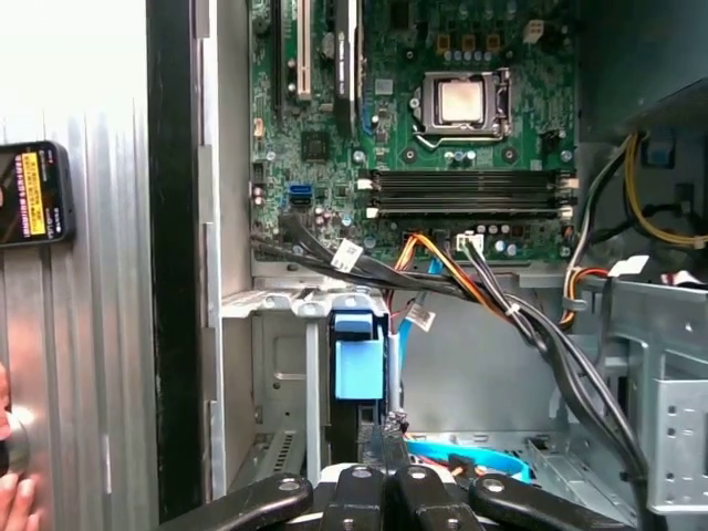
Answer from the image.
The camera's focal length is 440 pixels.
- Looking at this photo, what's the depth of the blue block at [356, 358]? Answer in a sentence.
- The distance between the camera and the blue block at [356, 358] comes out to 196 mm.
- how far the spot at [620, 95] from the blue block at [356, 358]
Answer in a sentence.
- The distance from the spot at [620, 95] to the blue block at [356, 358] is 251 mm.
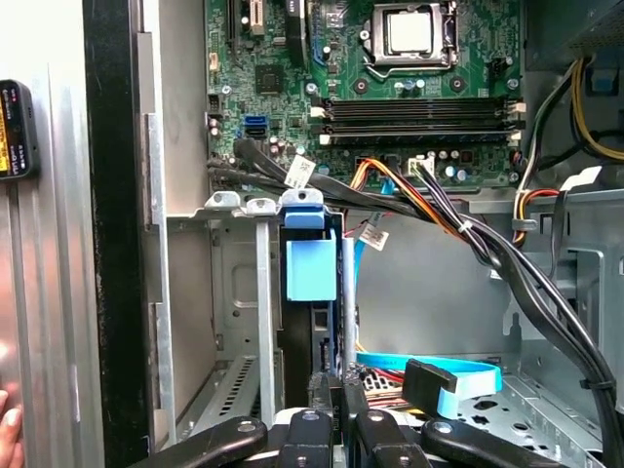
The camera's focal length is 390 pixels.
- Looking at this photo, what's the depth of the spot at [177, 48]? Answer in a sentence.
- The distance between the camera and the spot at [177, 48] comes out to 240 mm.
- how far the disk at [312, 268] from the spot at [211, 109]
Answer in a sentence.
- The distance from the disk at [312, 268] to the spot at [211, 109] is 189 mm.
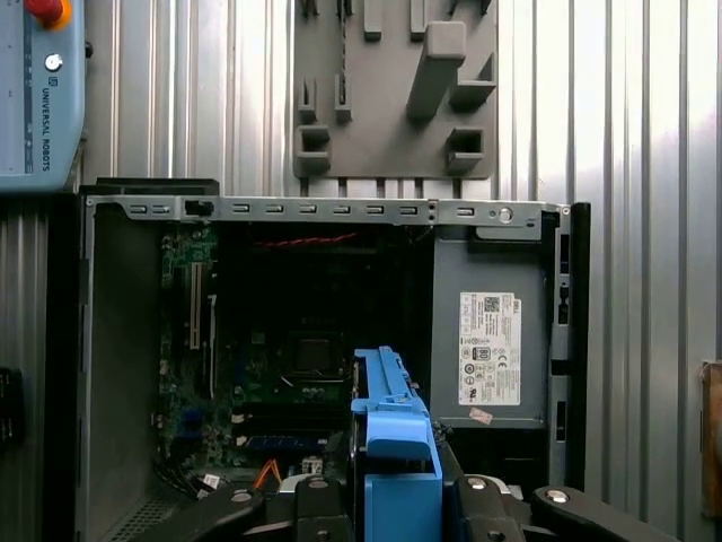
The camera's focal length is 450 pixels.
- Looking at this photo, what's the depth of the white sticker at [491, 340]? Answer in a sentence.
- The distance between the camera and the white sticker at [491, 340] comes out to 306 mm.
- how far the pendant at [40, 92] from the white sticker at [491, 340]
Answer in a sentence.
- The distance from the pendant at [40, 92] to the white sticker at [491, 340] is 472 mm.
